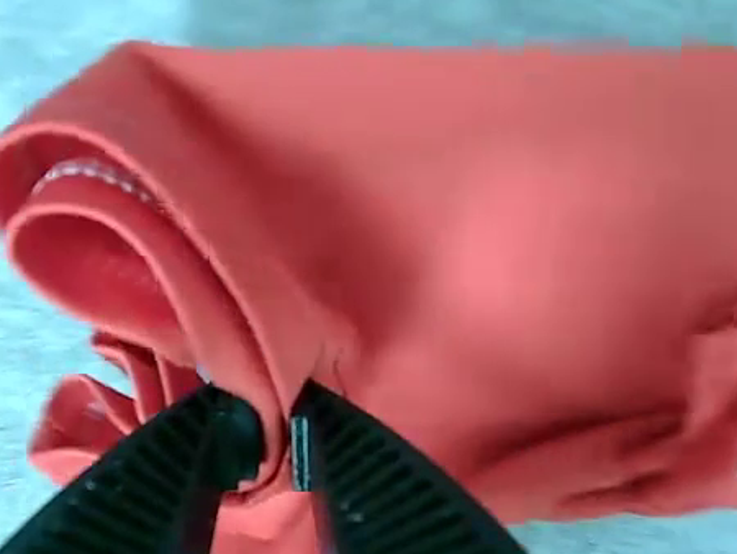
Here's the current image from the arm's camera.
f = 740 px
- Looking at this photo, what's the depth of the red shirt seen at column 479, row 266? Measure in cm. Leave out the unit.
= 17.2
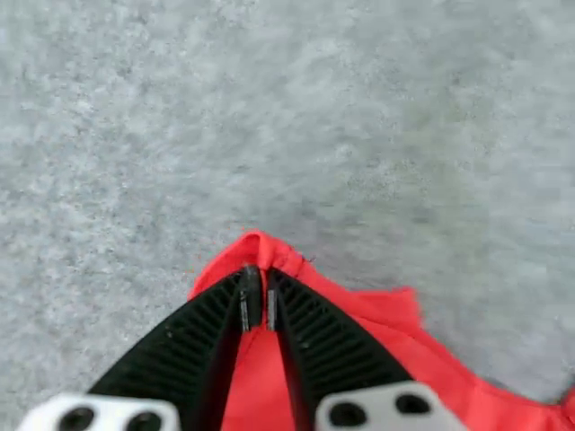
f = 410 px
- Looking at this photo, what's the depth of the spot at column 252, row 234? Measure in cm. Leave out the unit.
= 15.7
